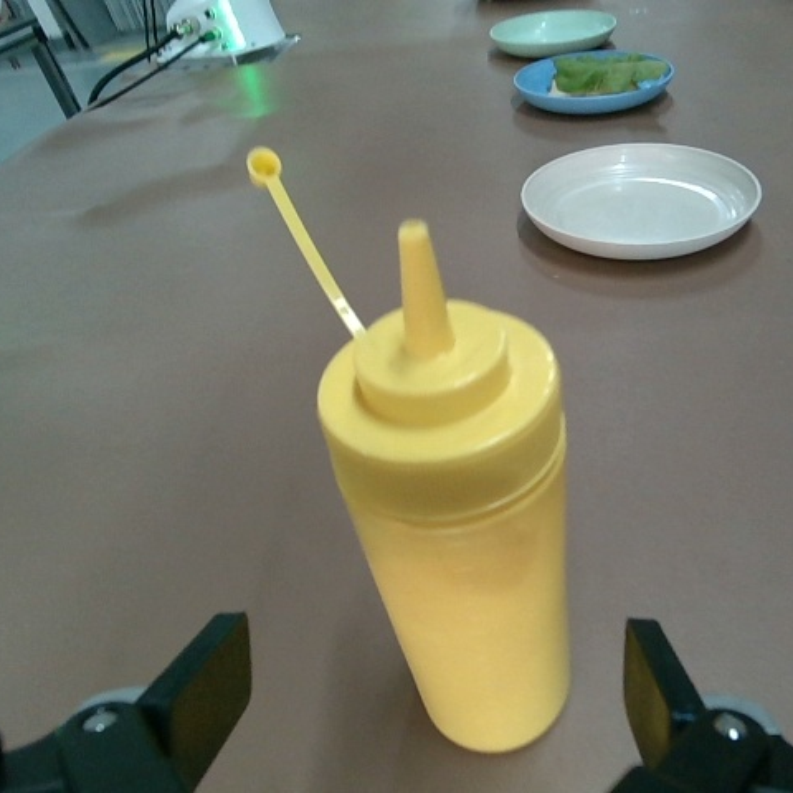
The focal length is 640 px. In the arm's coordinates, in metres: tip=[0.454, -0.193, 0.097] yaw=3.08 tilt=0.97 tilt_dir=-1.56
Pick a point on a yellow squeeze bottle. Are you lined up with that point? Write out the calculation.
Yellow squeeze bottle: at (441, 420)
Spot straight below the gripper: (488, 782)
Offset right in the image ≈ 0.008 m (measured in the arm's xy plane; from this camera angle, the point appears left of the landing spot)
Offset up in the image ≈ 0.018 m
Image right, in the arm's axes = (cos(yaw), sin(yaw)) = (cos(3.08), sin(3.08)) = (-0.998, 0.062)
Image up, in the arm's axes = (-sin(yaw), cos(yaw)) = (-0.062, -0.998)
Move = offset right · image right + offset up · image up = 0.008 · (-0.998, 0.062) + 0.018 · (-0.062, -0.998) = (-0.009, -0.017) m
Goal = tip + move = (0.454, -0.193) + (-0.009, -0.017) = (0.445, -0.210) m
Length of the move = √((-0.009)² + (-0.017)²) = 0.019 m
Lined up (within 0.02 m)? 0.019 < 0.02, so yes
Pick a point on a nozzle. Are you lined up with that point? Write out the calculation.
Nozzle: at (427, 329)
Spot straight below the gripper: (488, 782)
Offset right in the image ≈ 0.006 m (measured in the arm's xy plane; from this camera angle, the point appears left of the landing spot)
Offset up in the image ≈ 0.034 m
Image right, in the arm's axes = (cos(yaw), sin(yaw)) = (cos(3.08), sin(3.08)) = (-0.998, 0.062)
Image up, in the arm's axes = (-sin(yaw), cos(yaw)) = (-0.062, -0.998)
Move = offset right · image right + offset up · image up = 0.006 · (-0.998, 0.062) + 0.034 · (-0.062, -0.998) = (-0.008, -0.034) m
Goal = tip + move = (0.454, -0.193) + (-0.008, -0.034) = (0.446, -0.227) m
Length of the move = √((-0.008)² + (-0.034)²) = 0.035 m
Lined up (within 0.02 m)? 0.035 ≥ 0.02, so no
